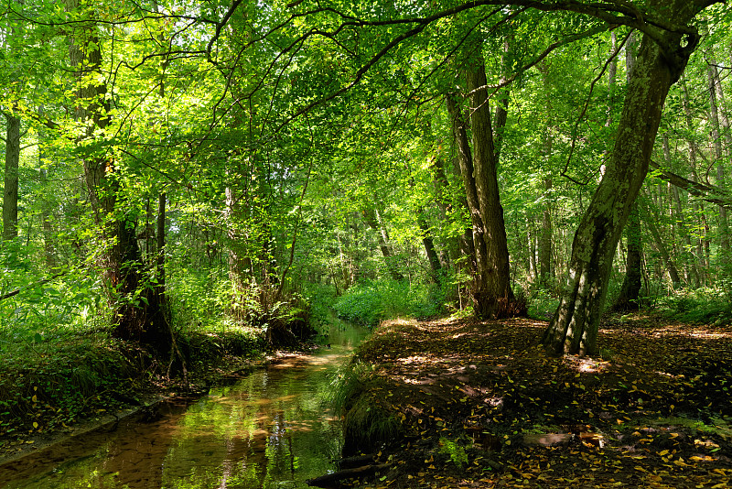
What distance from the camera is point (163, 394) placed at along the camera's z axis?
22.1ft

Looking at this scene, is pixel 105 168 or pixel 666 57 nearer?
pixel 666 57

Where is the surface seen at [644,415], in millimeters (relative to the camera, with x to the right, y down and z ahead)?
(2879, 1763, 4062)

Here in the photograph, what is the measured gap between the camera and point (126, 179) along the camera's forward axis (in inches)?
232

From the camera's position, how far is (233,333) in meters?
9.66

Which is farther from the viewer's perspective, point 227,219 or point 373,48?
point 227,219

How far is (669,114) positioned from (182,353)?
11197 mm

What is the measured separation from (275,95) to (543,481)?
527 centimetres

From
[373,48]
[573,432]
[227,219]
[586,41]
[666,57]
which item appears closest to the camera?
[573,432]

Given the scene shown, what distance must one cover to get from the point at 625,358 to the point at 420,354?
2893 millimetres

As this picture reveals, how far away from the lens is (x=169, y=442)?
4859 millimetres

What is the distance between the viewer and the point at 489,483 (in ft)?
10.2

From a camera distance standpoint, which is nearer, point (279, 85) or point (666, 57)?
point (666, 57)

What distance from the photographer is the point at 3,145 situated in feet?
54.4

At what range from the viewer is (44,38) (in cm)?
533

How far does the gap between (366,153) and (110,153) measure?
3881mm

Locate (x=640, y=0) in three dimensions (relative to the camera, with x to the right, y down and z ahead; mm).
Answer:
(4430, -3942, 6355)

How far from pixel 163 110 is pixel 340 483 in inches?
246

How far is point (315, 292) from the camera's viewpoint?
12711 millimetres

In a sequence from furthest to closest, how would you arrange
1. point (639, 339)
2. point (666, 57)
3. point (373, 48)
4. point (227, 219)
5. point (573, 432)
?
point (227, 219), point (639, 339), point (373, 48), point (666, 57), point (573, 432)

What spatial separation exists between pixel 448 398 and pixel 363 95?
430cm

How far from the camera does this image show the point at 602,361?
5008mm

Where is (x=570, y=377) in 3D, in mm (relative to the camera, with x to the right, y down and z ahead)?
(2459, 1601, 4727)
